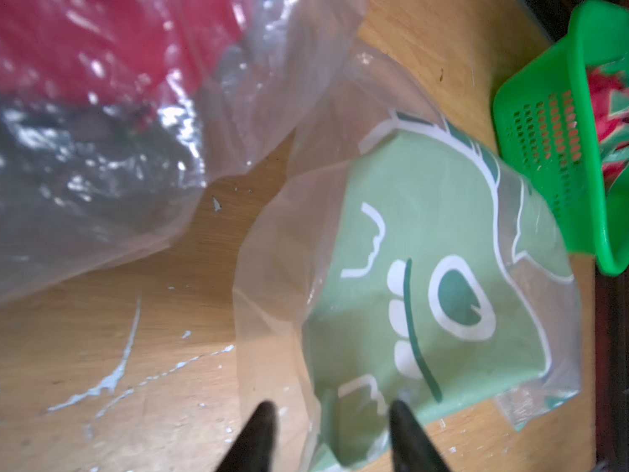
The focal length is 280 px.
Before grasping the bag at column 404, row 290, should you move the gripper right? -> yes
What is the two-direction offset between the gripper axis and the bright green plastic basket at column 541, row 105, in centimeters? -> right: 22.6 centimeters, then up: 8.5 centimeters
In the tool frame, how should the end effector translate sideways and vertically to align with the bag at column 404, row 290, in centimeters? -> right: 3.3 centimeters, then up: 2.2 centimeters
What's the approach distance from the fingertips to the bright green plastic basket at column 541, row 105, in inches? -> roughly 10.6 inches
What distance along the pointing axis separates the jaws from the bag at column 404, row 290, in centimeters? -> roughly 3.7 centimeters
